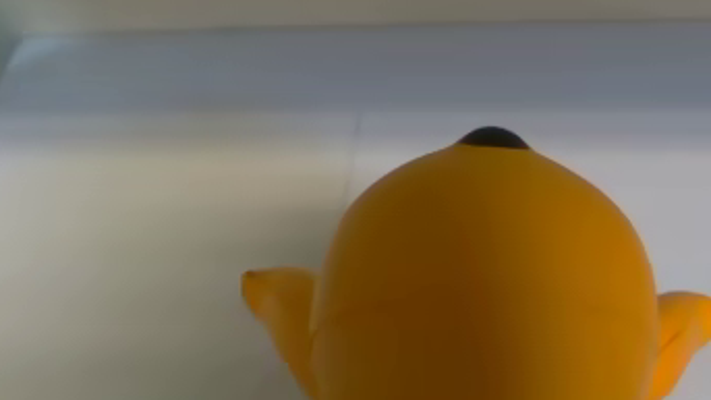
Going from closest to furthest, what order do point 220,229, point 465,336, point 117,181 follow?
point 465,336
point 220,229
point 117,181

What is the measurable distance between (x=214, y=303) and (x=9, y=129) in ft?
0.430

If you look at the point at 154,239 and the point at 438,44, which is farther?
the point at 438,44

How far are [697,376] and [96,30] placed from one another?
278 millimetres

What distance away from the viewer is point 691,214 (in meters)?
0.204

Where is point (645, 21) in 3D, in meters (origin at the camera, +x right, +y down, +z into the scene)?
(0.114, -0.070, 0.254)

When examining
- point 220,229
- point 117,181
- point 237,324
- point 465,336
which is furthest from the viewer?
point 117,181

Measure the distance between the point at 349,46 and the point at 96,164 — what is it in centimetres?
10.8

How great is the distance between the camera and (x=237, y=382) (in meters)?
0.208

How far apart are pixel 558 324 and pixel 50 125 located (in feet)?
0.860

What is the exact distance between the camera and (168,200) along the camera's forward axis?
0.254 metres

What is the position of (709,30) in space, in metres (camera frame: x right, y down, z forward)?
(0.136, -0.065, 0.245)

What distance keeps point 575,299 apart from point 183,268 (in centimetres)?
18.0

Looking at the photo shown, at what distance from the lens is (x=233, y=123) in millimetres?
269

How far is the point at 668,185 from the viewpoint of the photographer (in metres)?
0.212

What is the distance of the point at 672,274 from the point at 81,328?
0.191m

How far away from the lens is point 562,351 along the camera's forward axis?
74 millimetres

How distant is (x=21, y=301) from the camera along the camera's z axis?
243 millimetres

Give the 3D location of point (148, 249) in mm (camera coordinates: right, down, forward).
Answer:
(-71, 18, 243)

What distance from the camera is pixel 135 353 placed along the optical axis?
22.1 centimetres

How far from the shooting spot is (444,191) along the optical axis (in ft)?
0.291
